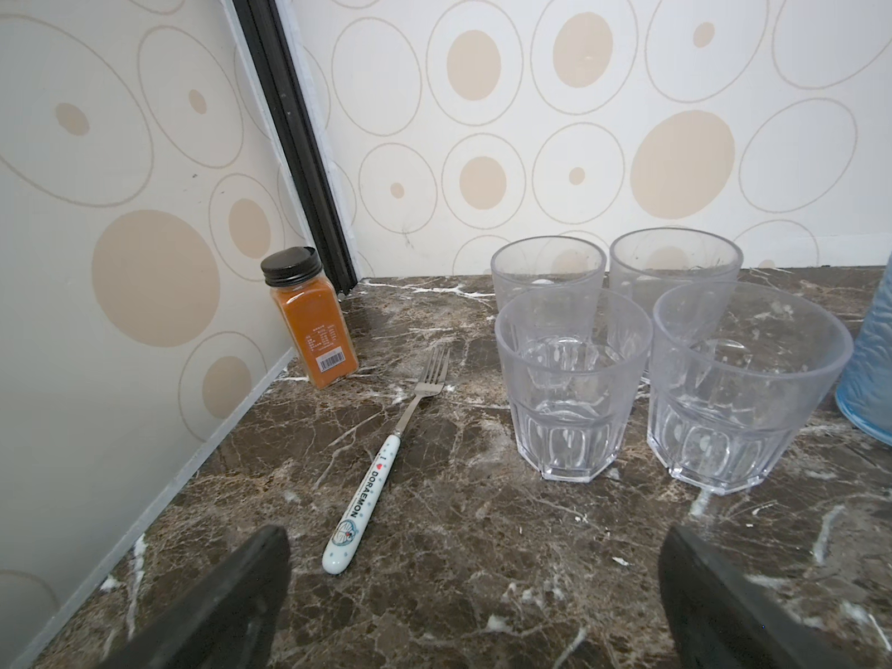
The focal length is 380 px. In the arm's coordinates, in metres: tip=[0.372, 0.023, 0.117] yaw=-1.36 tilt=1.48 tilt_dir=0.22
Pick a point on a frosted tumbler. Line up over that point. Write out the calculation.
Frosted tumbler: at (580, 402)
Where the gripper would land: below the picture
Error right in the picture ≈ 0.054 m
Error up in the picture ≈ 0.094 m
Picture right, in the arm's axes = (cos(yaw), sin(yaw)) = (cos(-1.36), sin(-1.36)) = (0.209, -0.978)
Picture up, in the arm's axes = (-sin(yaw), cos(yaw)) = (0.978, 0.209)
Move = error right × picture right + error up × picture up = 0.054 × (0.209, -0.978) + 0.094 × (0.978, 0.209) = (0.103, -0.033) m
Target = tip + move = (0.372, 0.023) + (0.103, -0.033) = (0.475, -0.010) m
Length of the move = √(0.103² + (-0.033)²) = 0.108 m
Lined up already (within 0.02 m)? 0.108 ≥ 0.02, so no
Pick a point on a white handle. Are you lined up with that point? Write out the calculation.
White handle: at (345, 539)
Where the gripper would land: below the picture
Error right in the picture ≈ -0.079 m
Error up in the picture ≈ 0.068 m
Picture right, in the arm's axes = (cos(yaw), sin(yaw)) = (cos(-1.36), sin(-1.36)) = (0.209, -0.978)
Picture up, in the arm's axes = (-sin(yaw), cos(yaw)) = (0.978, 0.209)
Move = error right × picture right + error up × picture up = -0.079 × (0.209, -0.978) + 0.068 × (0.978, 0.209) = (0.050, 0.091) m
Target = tip + move = (0.372, 0.023) + (0.050, 0.091) = (0.422, 0.114) m
Length of the move = √(0.050² + 0.091²) = 0.104 m
Lined up (within 0.02 m)? 0.104 ≥ 0.02, so no
